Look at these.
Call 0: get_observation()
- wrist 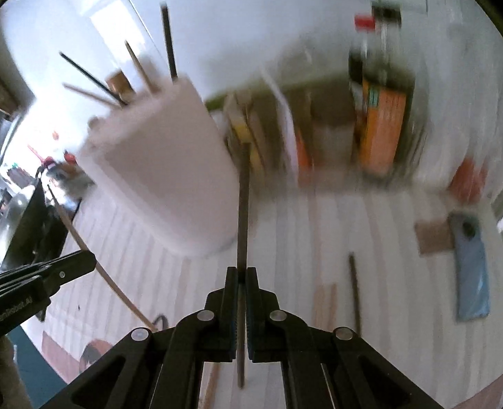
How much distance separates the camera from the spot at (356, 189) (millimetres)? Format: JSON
{"value_mm": 275}
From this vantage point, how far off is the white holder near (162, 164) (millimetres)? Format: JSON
{"value_mm": 164}
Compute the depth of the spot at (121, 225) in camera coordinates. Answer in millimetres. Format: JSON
{"value_mm": 368}
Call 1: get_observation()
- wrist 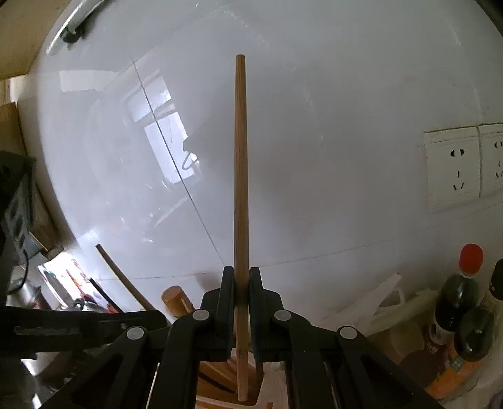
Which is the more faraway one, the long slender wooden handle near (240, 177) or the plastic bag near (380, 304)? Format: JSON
{"value": "plastic bag"}
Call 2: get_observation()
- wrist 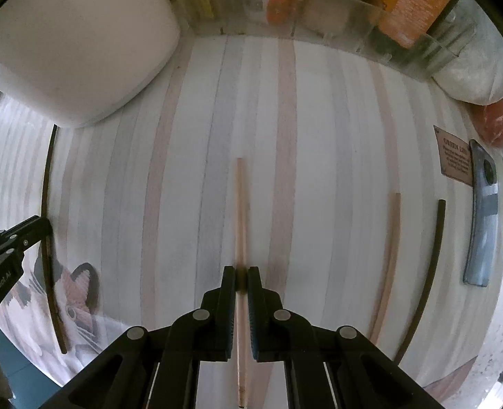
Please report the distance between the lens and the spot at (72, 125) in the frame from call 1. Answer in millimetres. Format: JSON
{"value_mm": 229}
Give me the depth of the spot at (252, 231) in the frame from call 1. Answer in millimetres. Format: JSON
{"value_mm": 229}
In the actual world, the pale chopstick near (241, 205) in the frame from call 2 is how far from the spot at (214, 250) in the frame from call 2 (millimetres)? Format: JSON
{"value_mm": 26}
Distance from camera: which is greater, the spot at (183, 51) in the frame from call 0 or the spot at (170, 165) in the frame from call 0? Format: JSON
{"value": "spot at (183, 51) in the frame from call 0"}
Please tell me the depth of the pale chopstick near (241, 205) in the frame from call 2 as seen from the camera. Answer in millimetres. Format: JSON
{"value_mm": 104}
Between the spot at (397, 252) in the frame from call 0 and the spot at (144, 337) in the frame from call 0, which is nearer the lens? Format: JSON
{"value": "spot at (144, 337) in the frame from call 0"}
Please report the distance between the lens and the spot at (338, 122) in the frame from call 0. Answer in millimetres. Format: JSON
{"value_mm": 211}
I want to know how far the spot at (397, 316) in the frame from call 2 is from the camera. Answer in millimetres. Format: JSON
{"value_mm": 98}
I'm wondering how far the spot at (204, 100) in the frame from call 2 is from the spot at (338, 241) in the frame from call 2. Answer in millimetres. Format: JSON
{"value_mm": 105}
